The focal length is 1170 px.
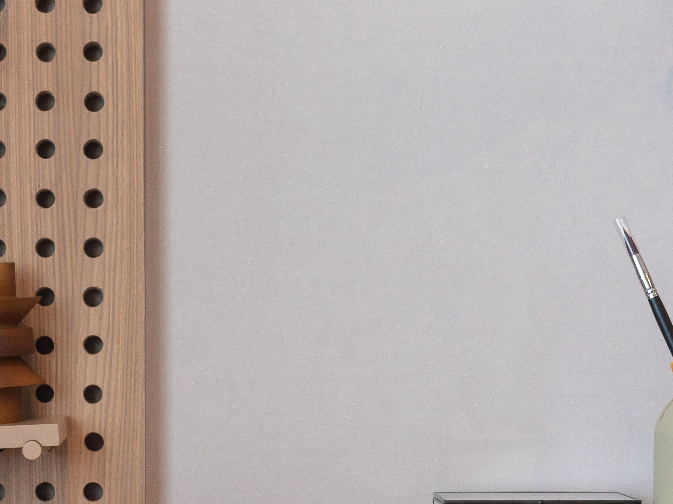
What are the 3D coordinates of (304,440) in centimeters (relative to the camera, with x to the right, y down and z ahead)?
(-4, 25, 157)

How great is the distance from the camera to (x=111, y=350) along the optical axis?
1503 mm

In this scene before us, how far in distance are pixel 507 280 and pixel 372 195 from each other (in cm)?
22

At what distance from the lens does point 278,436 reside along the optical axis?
5.14 ft

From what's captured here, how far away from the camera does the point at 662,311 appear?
54.2 inches

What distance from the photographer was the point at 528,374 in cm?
161

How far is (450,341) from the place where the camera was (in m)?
1.61

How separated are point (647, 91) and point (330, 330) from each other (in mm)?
535

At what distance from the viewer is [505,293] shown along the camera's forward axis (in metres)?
1.62

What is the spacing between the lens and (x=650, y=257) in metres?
1.65

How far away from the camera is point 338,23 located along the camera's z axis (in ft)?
5.38

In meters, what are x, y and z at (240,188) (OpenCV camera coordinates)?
(-0.13, -0.08, 1.60)

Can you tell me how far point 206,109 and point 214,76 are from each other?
0.15ft

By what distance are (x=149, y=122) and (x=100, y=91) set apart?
3.4 inches

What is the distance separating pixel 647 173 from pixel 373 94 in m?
0.38

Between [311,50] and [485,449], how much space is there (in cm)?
59

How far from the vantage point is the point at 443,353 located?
1605 mm

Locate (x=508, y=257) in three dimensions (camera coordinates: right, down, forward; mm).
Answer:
(228, 11, 1629)
